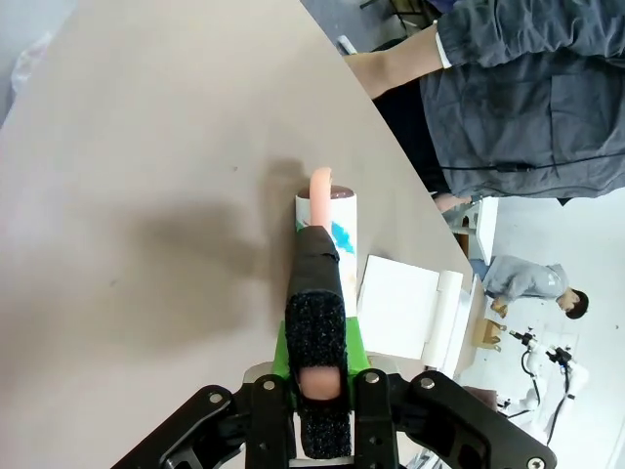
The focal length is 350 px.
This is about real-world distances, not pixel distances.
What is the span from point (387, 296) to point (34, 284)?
0.33m

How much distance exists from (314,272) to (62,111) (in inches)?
4.95

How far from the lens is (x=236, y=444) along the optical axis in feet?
0.32

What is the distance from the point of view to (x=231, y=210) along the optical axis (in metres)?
0.21

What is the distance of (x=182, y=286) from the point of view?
18.3 centimetres

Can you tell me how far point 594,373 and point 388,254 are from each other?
3.96m

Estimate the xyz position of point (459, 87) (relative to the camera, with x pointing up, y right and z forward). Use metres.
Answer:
(0.292, 0.247, 0.543)

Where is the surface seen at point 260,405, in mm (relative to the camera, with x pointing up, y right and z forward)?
(-44, -17, 95)

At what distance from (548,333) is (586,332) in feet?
1.52

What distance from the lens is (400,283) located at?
378mm

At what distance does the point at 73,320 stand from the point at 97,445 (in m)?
0.07

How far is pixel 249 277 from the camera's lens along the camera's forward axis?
0.23m

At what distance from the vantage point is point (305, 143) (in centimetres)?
25.6

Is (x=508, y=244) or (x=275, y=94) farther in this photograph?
(x=508, y=244)

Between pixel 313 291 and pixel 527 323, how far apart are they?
419.7 cm

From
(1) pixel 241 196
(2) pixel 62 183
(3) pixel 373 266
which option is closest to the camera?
(2) pixel 62 183

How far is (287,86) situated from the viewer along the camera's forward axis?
229mm

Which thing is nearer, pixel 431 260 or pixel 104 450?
pixel 104 450

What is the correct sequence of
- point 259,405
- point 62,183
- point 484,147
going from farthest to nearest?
1. point 484,147
2. point 62,183
3. point 259,405

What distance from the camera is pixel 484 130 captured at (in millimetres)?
553

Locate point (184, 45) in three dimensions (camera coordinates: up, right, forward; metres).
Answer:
(0.109, -0.071, 0.155)

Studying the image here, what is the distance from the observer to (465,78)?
0.53 m

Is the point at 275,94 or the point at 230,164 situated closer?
the point at 230,164
